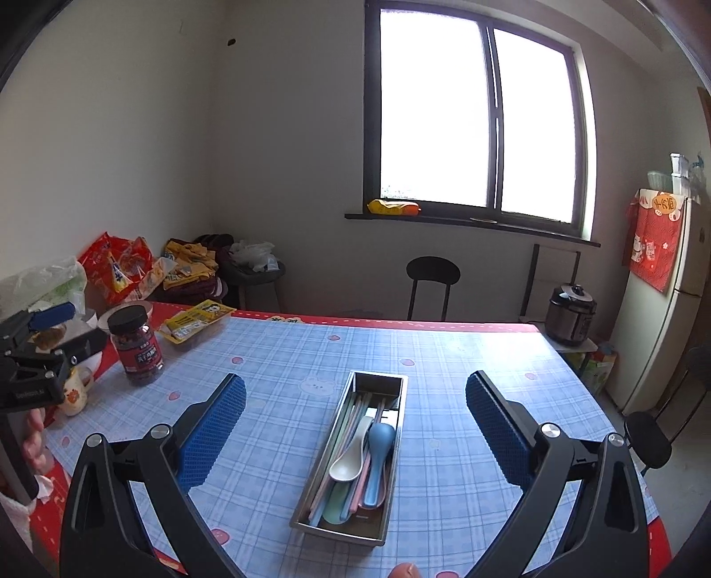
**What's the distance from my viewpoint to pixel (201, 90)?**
973 mm.

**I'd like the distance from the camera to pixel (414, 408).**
413 mm.

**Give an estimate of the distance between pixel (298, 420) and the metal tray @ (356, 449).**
118 mm.

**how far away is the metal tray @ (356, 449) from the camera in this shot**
312 mm.

